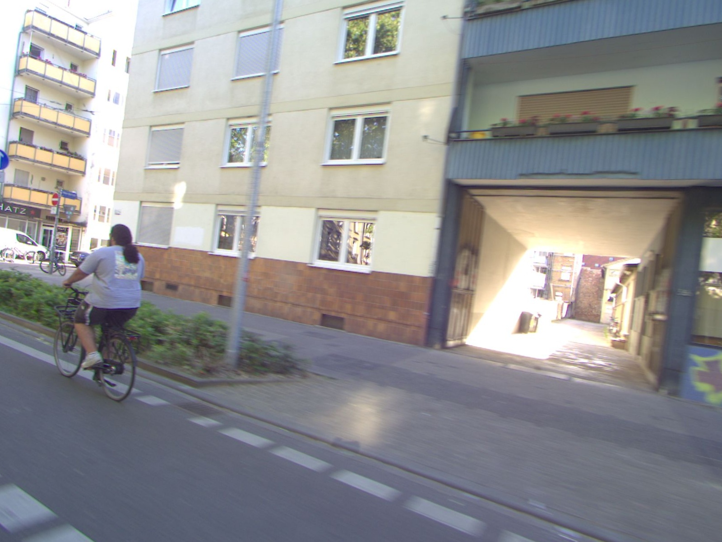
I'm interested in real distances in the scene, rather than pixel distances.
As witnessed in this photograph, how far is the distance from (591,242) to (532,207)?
6.06 metres

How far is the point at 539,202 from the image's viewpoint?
11234 mm

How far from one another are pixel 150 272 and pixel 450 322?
7.52 m

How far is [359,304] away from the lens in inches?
461

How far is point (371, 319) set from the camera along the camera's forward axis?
11500 mm

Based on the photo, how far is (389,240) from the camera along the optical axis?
1149cm

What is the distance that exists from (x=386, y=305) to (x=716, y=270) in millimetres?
6530

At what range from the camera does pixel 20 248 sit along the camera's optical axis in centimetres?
2780

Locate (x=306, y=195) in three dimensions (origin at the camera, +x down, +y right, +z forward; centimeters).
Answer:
(-208, -157, 1281)

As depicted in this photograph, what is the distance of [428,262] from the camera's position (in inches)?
432

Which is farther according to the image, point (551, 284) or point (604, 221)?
point (551, 284)

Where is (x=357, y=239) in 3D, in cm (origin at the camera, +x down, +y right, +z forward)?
(-116, -14, 1740)

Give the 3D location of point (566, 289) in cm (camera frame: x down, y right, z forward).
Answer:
(252, 2849, 6320)

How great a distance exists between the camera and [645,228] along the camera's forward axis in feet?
42.4

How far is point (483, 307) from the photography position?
46.3 feet

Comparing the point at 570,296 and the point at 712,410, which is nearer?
the point at 712,410

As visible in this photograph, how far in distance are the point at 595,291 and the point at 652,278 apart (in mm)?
55768

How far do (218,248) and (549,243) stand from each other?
12.7 meters

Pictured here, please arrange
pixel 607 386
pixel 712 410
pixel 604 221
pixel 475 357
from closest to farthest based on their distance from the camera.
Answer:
pixel 712 410, pixel 607 386, pixel 475 357, pixel 604 221

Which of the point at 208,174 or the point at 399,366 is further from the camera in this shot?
the point at 208,174

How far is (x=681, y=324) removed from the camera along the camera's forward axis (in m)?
8.57

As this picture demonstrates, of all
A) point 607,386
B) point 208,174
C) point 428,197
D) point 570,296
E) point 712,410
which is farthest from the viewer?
point 570,296

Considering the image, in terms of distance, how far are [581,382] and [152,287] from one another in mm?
7916
